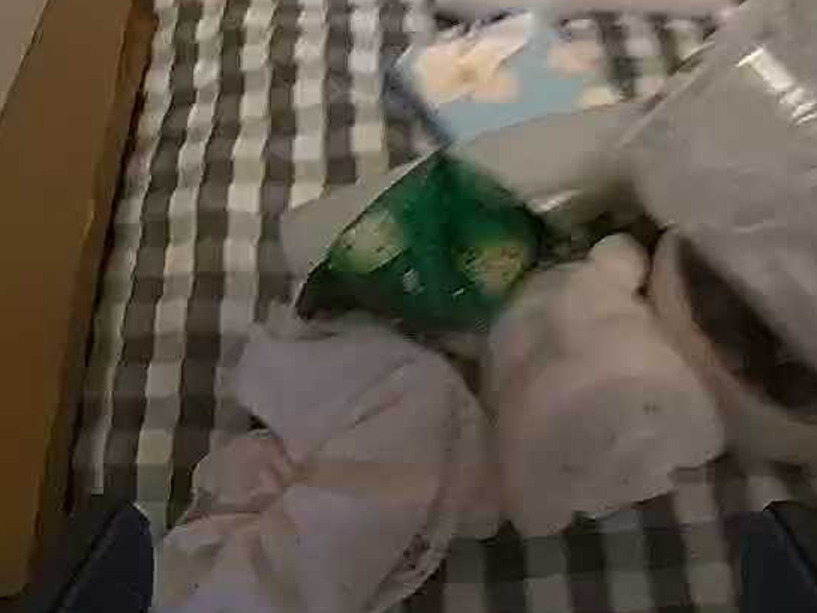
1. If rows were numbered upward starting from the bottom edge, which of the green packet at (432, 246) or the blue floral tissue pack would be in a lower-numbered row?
The green packet
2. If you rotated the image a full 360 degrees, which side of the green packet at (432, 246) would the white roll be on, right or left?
Right
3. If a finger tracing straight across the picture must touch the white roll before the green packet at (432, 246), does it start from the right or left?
Right
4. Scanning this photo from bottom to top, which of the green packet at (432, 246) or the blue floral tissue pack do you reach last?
The blue floral tissue pack
